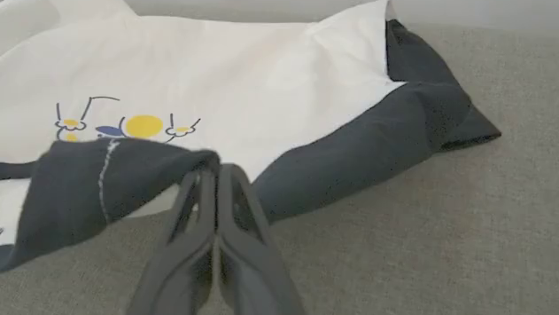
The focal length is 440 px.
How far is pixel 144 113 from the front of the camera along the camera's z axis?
28.9cm

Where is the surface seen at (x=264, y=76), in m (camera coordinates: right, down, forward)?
(-0.011, -0.059, 0.318)

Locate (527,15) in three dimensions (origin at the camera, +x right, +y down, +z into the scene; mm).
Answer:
(242, -140, 449)

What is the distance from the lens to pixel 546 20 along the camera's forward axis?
448 mm

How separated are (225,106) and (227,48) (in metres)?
0.07

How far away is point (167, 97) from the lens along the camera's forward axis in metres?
0.30

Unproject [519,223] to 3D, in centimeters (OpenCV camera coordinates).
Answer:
(13.1, 3.5, 26.3)

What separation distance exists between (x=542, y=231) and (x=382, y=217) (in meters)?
0.08

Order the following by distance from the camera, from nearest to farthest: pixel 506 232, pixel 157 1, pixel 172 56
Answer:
1. pixel 506 232
2. pixel 172 56
3. pixel 157 1

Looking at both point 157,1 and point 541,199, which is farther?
point 157,1

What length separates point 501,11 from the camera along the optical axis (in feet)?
1.48

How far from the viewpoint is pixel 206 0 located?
547 mm

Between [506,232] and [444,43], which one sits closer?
[506,232]

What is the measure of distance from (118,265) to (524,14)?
43.9cm

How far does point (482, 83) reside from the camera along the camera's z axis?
33.0cm

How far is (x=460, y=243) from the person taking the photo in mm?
255

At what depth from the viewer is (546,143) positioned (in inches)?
11.68

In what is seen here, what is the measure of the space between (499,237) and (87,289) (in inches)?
9.06

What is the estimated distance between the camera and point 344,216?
0.875 ft

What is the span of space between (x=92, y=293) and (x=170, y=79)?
157 millimetres

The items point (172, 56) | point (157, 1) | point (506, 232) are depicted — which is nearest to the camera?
point (506, 232)

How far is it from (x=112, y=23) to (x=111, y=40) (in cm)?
1.8
